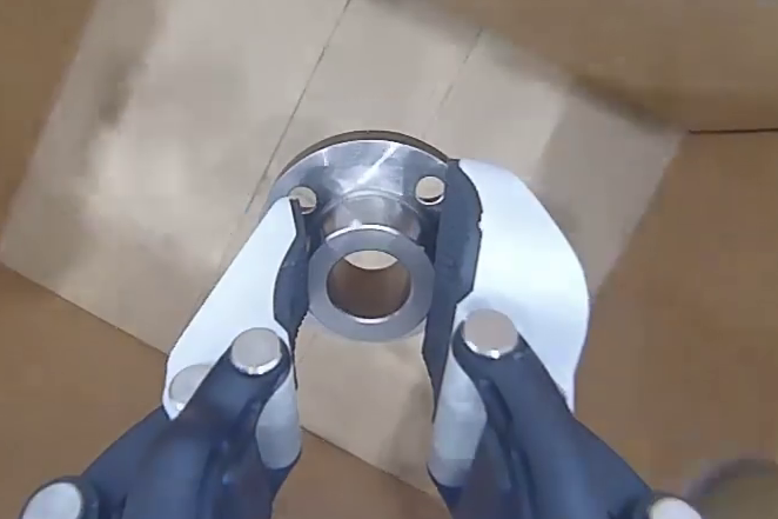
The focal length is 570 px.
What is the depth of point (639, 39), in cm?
18.6
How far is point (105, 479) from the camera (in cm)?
7.5
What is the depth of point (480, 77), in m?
0.27
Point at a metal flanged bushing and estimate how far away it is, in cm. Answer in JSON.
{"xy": [376, 213], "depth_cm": 12.6}
